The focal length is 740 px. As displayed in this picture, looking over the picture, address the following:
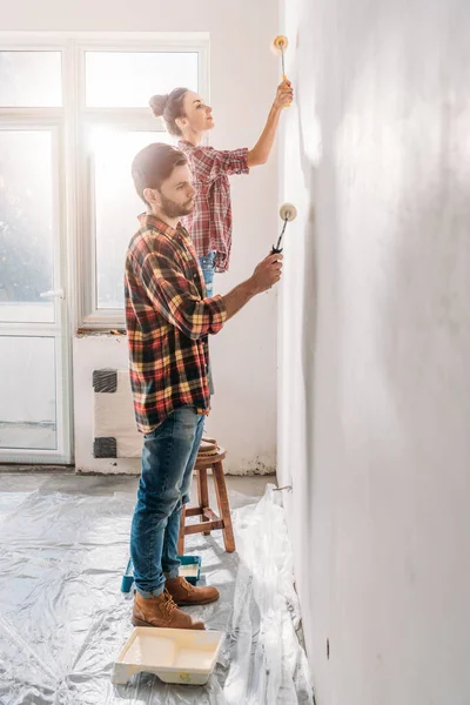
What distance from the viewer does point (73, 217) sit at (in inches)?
156

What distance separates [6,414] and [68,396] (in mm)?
366

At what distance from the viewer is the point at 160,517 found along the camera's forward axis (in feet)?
7.16

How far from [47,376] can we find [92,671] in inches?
91.7

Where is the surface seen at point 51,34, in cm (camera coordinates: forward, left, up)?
(387, 96, 167)

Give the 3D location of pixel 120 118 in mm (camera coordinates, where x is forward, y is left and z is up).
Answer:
(3963, 616, 1261)

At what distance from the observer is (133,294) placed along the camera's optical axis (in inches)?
82.8

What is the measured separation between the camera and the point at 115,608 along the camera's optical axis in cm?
241

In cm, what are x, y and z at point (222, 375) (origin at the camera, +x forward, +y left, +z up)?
(392, 7, -12)

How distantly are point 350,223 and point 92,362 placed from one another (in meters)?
2.90

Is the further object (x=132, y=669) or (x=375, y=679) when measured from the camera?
(x=132, y=669)

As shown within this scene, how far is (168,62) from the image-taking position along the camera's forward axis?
13.0ft

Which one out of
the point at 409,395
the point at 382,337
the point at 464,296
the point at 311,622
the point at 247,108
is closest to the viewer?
the point at 464,296

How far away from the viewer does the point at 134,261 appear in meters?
2.09

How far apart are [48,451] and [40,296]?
0.87 metres

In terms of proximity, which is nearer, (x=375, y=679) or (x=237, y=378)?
(x=375, y=679)

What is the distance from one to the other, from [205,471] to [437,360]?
90.9 inches

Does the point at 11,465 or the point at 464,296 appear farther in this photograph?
the point at 11,465

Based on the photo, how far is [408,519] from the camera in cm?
82

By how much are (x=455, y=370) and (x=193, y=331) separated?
54.1 inches

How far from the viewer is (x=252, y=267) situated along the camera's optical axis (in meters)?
3.87

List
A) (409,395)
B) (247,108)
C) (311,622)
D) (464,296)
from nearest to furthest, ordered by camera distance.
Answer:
(464,296), (409,395), (311,622), (247,108)

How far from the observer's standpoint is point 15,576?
2.66 metres
